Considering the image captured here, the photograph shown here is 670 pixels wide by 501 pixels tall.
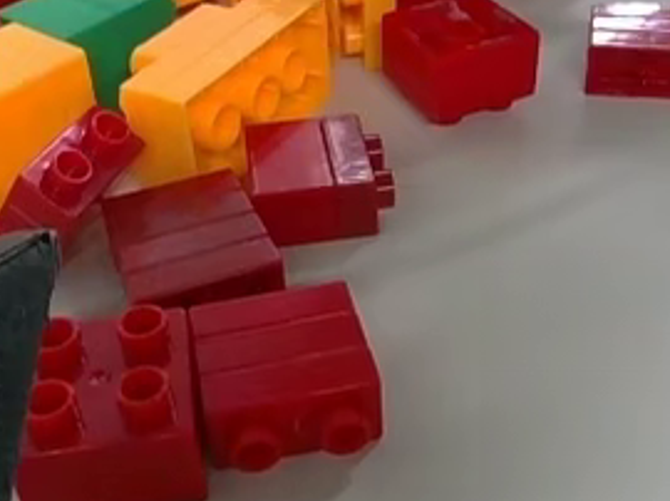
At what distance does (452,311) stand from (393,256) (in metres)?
0.02

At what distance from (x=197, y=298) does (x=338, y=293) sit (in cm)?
3.0

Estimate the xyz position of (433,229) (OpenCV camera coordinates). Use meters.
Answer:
(0.023, -0.005, 0.236)

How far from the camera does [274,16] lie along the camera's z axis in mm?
252

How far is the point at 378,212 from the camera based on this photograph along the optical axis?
8.98 inches

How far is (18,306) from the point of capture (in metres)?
0.09

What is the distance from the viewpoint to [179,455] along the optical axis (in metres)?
0.17

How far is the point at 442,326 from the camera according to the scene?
0.21 metres

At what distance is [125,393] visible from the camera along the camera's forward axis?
167mm

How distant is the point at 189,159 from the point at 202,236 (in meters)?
0.03

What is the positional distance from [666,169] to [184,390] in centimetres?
14.3

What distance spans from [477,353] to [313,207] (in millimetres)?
50

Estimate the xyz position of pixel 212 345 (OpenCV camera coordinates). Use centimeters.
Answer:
(-2.3, 1.8, 18.2)

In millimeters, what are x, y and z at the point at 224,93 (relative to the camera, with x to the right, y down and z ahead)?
(-26, -38, 232)

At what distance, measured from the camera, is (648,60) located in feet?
0.87

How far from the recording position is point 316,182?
8.66 inches

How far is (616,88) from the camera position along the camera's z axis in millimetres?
273

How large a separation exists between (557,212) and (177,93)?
0.10 m
